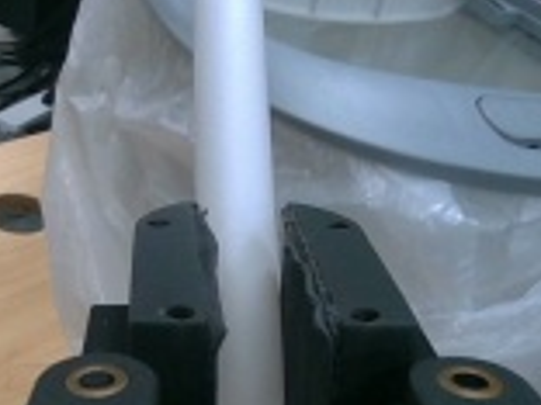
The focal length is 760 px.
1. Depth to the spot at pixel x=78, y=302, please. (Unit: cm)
~25.4 centimeters
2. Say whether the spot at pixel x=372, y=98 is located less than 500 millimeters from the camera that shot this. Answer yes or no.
yes
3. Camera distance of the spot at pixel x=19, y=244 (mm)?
~501 millimeters
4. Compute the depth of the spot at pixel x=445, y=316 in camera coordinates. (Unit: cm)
~20.7 centimeters
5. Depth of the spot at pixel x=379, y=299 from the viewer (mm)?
~89 millimeters
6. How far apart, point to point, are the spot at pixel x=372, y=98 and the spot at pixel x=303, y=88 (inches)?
~0.7 inches
